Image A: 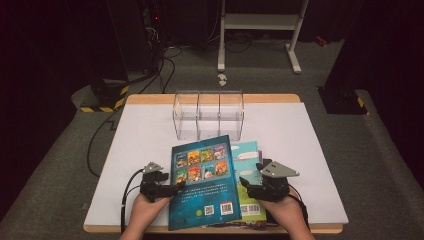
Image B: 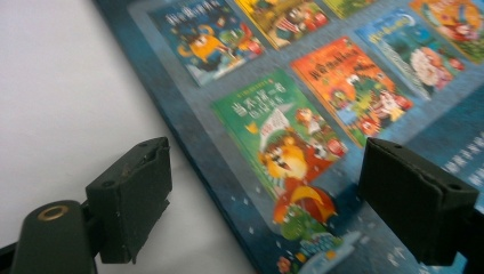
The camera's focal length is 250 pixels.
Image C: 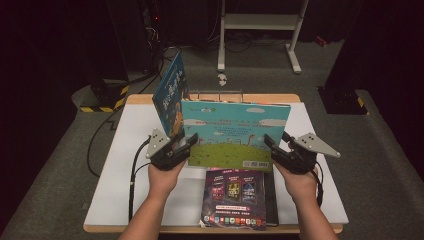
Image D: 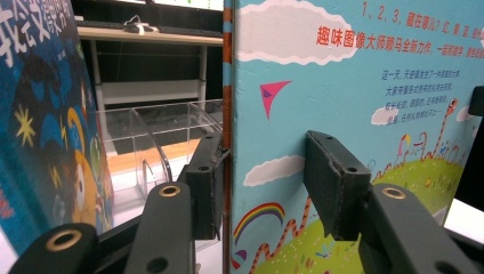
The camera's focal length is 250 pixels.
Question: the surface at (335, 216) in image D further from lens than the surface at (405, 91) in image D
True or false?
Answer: false

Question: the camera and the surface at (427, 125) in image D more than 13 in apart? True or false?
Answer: false

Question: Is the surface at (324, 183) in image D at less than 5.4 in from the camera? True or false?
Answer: true

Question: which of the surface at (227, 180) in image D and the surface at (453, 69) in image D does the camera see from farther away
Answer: The surface at (453, 69) in image D, it's more distant.

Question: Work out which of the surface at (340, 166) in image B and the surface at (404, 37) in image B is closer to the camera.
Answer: The surface at (340, 166) in image B is closer to the camera.

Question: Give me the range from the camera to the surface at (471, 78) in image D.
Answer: I'd say 8 in.

